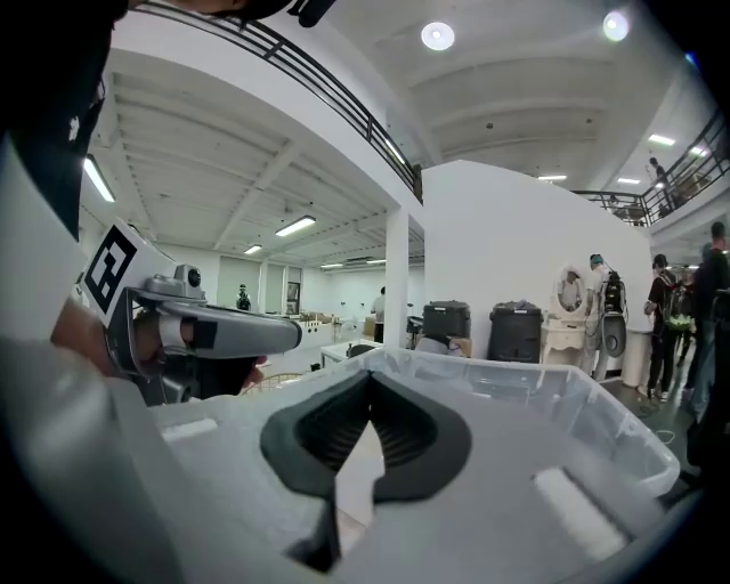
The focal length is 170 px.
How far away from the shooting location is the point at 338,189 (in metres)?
2.30

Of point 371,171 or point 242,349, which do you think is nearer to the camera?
point 242,349

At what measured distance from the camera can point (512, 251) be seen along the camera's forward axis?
209.2 centimetres

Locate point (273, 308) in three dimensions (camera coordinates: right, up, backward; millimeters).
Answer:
(-3585, -774, -5897)

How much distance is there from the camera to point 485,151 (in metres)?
4.28

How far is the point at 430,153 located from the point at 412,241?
262.3 centimetres

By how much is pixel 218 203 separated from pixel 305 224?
1.69m

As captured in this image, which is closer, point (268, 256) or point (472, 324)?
point (472, 324)

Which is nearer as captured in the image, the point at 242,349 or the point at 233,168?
the point at 242,349

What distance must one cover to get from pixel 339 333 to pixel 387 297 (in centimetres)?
393.9

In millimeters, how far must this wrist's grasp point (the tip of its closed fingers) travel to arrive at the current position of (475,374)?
486

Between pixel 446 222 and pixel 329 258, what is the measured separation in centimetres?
406.4

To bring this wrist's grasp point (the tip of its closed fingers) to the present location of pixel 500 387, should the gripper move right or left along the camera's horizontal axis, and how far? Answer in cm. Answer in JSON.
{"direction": "right", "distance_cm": 37.2}

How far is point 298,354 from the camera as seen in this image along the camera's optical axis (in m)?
3.70

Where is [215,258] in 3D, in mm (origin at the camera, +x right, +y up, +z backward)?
(-5031, 957, -4467)

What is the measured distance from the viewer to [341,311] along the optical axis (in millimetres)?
6381

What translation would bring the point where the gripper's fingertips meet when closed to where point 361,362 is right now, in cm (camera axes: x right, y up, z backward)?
(-1.9, -17.1, -38.7)

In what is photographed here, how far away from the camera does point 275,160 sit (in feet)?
4.77

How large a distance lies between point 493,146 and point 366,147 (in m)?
5.71

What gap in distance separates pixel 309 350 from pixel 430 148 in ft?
20.73

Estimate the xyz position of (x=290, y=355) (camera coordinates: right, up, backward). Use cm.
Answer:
(-180.7, -154.1, -357.8)

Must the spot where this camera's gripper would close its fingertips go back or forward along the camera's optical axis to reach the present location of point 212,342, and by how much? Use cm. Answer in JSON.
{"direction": "back", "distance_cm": 2.5}

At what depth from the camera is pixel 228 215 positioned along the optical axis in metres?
2.68

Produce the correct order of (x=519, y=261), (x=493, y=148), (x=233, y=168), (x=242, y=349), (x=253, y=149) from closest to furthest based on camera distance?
1. (x=242, y=349)
2. (x=253, y=149)
3. (x=233, y=168)
4. (x=519, y=261)
5. (x=493, y=148)

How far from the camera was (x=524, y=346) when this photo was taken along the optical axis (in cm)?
141.1

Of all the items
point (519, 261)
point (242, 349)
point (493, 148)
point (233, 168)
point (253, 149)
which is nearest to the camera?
point (242, 349)

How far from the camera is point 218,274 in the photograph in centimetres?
459.2
